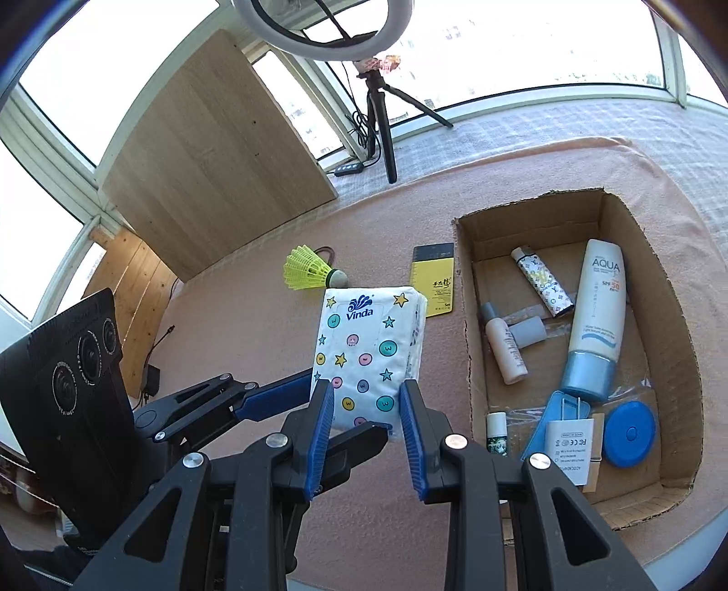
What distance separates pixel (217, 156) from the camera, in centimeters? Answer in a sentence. From the viewpoint of this photo, pixel (217, 156) is 42.2 centimeters away.
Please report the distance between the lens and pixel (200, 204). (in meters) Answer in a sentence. The distance between the lens and pixel (200, 204) is 0.508 meters.
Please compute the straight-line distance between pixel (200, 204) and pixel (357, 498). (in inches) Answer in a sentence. The direct distance between pixel (200, 204) and pixel (357, 498) works out to 24.3 inches.
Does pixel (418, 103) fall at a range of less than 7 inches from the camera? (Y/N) N
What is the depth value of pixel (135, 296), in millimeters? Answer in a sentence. Seen from the camera, pixel (135, 296) lies at a depth of 626 millimeters.
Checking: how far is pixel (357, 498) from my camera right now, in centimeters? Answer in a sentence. From the viewpoint of this photo, pixel (357, 498) is 22.1 centimeters away.
